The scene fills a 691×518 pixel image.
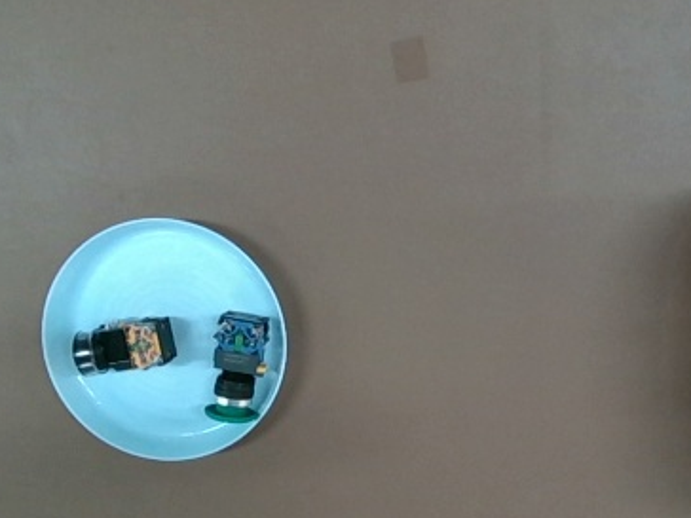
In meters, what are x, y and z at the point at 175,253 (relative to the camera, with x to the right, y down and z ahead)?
(-0.127, -0.004, 0.562)

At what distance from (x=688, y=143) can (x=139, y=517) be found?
0.509 meters

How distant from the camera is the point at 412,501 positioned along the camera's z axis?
565 mm

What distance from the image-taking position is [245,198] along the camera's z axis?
21.84 inches

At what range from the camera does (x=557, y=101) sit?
522 mm

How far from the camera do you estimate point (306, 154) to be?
54.6 centimetres

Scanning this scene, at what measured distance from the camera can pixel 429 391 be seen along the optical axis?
55.4 cm

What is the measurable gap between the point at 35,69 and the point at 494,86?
337 mm

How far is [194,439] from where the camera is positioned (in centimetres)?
57.0

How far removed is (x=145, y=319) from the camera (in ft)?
1.840

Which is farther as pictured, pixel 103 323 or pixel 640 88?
pixel 103 323

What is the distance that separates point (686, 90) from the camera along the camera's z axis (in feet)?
1.678

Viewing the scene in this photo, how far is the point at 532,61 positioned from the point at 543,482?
1.034 ft

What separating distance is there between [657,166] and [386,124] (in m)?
0.198

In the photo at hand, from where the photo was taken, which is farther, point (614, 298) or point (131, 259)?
point (131, 259)

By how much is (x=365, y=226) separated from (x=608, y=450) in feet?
0.826

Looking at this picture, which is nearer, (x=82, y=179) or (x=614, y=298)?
(x=614, y=298)

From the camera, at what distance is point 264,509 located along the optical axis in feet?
1.898

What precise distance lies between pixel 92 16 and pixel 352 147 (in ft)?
0.693

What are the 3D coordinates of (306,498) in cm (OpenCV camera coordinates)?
(-3.0, 18.9, 57.4)

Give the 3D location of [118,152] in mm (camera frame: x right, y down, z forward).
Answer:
(-168, -78, 562)
